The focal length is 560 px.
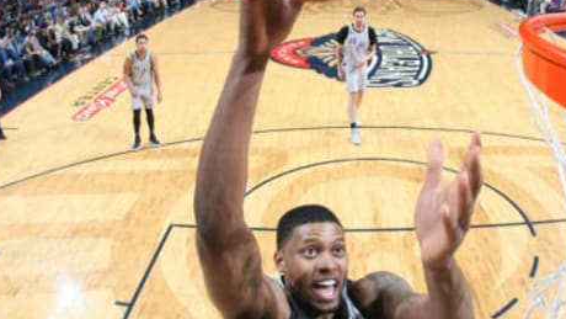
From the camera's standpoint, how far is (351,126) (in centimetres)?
754

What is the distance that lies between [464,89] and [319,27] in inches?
234

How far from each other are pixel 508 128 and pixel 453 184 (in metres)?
7.47

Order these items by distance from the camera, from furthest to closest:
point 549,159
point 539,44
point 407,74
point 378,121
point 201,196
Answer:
1. point 407,74
2. point 378,121
3. point 549,159
4. point 539,44
5. point 201,196

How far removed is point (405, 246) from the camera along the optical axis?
5.25m

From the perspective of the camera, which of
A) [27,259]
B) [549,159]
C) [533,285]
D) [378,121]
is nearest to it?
[533,285]

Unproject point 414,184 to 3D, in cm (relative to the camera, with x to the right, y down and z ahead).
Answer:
(152, 28, 644)

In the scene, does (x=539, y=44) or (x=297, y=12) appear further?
(x=539, y=44)

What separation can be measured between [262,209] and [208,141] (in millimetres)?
4771

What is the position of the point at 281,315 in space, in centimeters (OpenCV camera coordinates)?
(0, 41, 152)

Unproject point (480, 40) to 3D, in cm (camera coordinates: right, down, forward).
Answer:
(494, -298, 1366)

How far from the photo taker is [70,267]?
5267 mm

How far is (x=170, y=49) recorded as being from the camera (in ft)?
42.8

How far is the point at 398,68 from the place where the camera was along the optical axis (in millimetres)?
11061

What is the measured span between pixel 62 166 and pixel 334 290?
20.9ft

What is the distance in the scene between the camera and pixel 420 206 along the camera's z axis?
121 cm

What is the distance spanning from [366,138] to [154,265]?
355 centimetres

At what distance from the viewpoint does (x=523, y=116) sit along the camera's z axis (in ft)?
27.8

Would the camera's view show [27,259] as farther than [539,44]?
Yes

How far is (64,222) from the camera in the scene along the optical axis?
19.8 feet

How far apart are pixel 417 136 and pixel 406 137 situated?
0.55ft

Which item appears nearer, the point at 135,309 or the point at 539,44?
the point at 539,44

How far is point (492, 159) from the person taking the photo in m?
6.98
